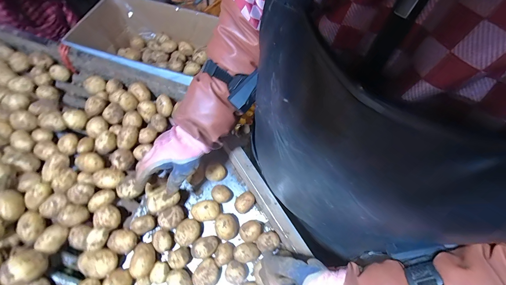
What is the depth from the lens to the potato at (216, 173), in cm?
54.7
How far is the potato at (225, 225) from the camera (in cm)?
49.1
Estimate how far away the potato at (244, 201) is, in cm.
51.3
